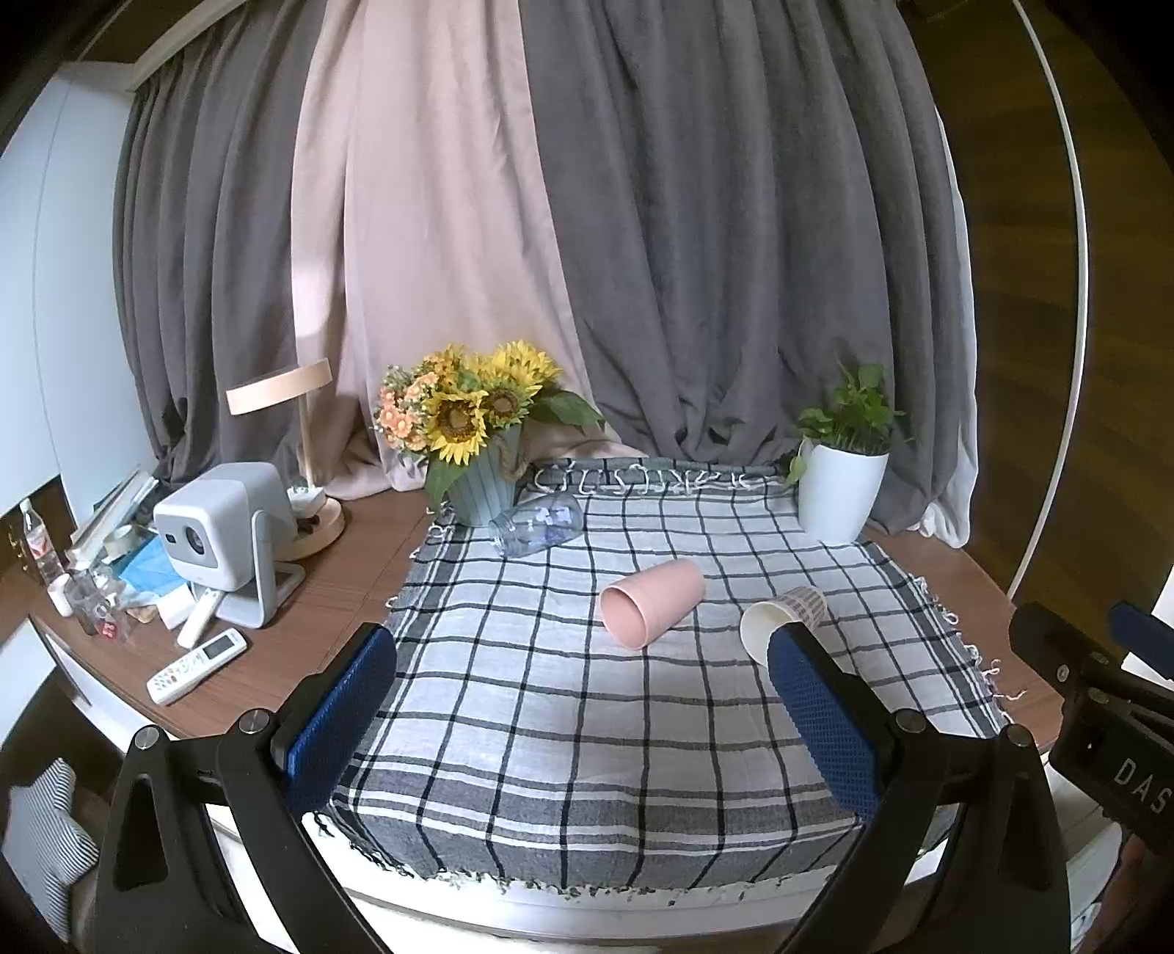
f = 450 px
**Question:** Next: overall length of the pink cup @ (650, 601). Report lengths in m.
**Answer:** 0.122 m.

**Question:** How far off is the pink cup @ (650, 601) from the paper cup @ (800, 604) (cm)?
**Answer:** 15.9 cm.

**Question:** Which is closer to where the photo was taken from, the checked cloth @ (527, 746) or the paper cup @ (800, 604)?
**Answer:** The checked cloth.

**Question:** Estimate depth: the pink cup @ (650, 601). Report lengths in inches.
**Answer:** 17.3 in.

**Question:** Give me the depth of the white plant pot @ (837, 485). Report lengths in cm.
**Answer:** 57.6 cm.

